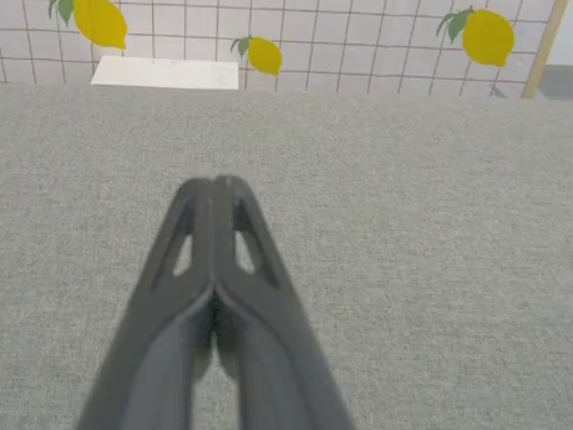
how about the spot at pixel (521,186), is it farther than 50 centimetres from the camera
No
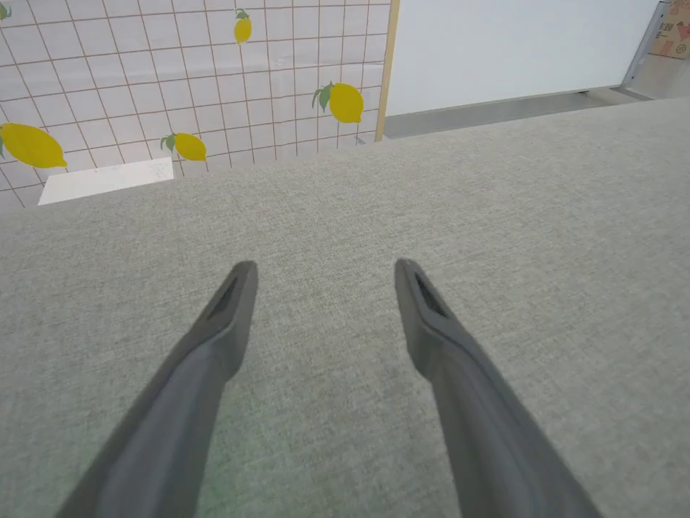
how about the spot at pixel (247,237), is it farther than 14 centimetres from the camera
Yes
